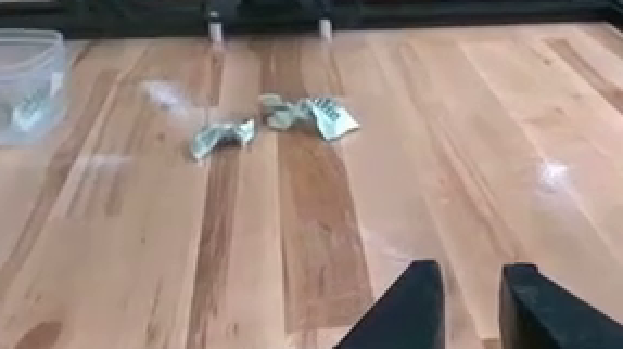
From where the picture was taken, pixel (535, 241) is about 38.0 centimeters away.
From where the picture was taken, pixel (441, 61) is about 63.4 centimeters away.
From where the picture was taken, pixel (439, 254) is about 37.6 centimeters away.
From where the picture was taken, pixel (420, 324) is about 8.2 centimeters away.
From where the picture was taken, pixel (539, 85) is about 57.9 centimeters away.
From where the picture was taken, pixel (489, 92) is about 56.8 centimeters away.
